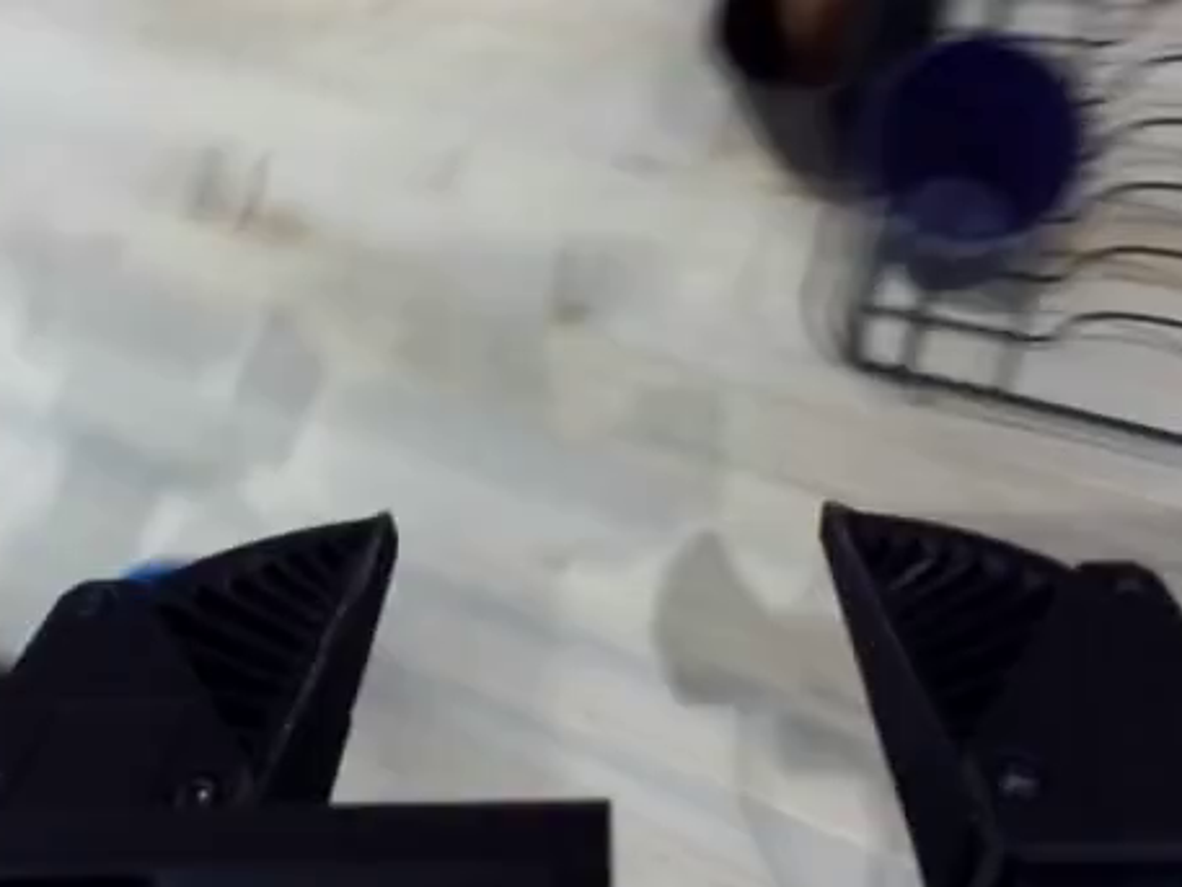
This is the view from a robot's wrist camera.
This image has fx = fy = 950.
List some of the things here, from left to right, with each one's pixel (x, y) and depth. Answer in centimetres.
1. black cup: [805, 102]; 34.4 cm
2. dark blue cup: [973, 143]; 39.6 cm

